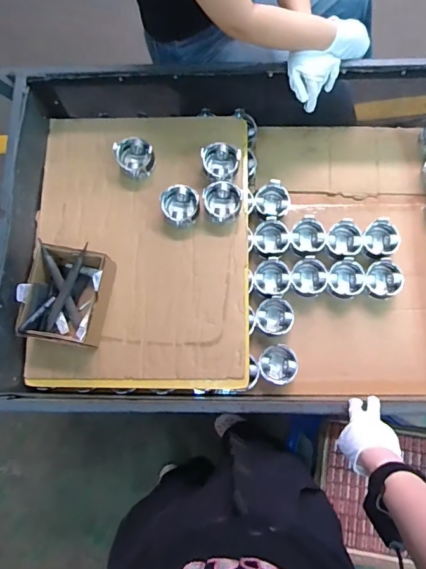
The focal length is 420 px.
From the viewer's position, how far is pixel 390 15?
1628mm

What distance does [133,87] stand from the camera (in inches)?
40.37

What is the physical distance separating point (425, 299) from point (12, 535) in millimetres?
1433

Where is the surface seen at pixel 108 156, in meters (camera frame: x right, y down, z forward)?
(-0.258, -0.316, 1.033)

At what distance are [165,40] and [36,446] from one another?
1.302m

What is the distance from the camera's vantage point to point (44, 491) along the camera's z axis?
1.400 meters

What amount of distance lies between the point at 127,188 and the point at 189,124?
0.230 meters

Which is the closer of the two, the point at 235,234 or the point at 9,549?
the point at 235,234

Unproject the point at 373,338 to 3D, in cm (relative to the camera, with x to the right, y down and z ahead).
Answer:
(39.1, 13.3, 102.2)

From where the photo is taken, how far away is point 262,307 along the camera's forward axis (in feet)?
3.218

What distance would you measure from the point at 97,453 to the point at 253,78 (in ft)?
4.206

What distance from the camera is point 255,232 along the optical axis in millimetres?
1024

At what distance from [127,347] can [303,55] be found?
734mm

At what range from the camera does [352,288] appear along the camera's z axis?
100.4 centimetres

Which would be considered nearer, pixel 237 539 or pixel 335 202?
pixel 237 539

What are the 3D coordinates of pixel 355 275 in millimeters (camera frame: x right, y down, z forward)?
(342, -20, 999)

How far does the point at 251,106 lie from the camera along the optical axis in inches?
44.09

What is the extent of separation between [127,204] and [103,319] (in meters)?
0.283

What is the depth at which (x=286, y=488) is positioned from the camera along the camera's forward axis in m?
0.535

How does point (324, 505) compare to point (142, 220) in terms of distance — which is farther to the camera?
point (142, 220)

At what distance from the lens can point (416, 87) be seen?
1.621 metres

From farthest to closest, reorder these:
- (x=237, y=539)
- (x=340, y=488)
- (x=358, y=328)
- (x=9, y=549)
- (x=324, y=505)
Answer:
(x=9, y=549), (x=358, y=328), (x=340, y=488), (x=324, y=505), (x=237, y=539)

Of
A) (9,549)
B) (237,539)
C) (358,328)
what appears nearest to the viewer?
(237,539)
